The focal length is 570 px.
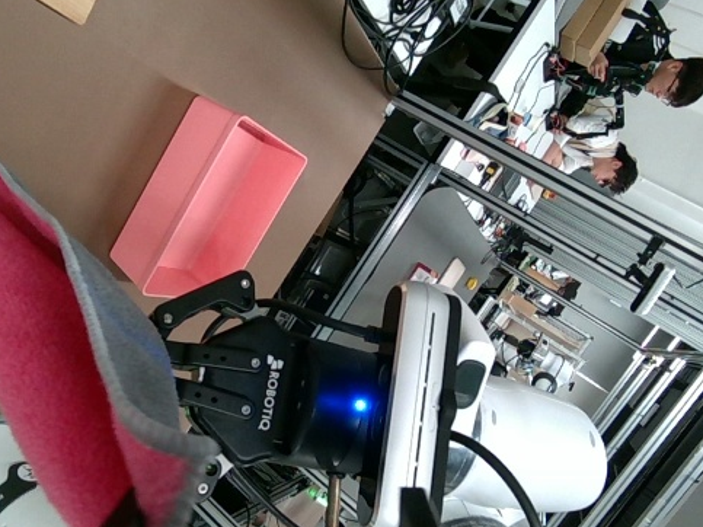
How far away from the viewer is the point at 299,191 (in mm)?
1321

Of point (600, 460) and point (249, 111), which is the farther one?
point (249, 111)

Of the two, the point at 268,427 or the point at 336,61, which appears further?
the point at 336,61

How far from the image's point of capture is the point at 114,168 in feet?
2.705

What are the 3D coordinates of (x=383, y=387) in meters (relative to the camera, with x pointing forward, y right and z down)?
(0.301, 0.017, 0.067)

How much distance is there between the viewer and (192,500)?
138 millimetres

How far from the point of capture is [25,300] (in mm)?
178

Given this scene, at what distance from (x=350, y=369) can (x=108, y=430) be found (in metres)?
0.160

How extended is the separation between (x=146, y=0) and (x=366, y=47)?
1.955 feet

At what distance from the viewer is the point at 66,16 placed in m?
0.640

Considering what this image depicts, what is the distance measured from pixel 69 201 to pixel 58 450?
0.715m

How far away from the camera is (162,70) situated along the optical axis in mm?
807

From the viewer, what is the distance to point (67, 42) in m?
0.666

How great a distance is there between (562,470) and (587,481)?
2.3cm

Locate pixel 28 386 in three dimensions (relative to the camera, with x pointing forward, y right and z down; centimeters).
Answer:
(16.6, -10.0, 3.8)

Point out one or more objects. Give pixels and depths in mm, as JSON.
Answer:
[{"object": "pink cloth", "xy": [5, 306], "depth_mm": 175}]

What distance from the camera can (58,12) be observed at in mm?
626

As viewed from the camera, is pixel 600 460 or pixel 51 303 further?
pixel 600 460
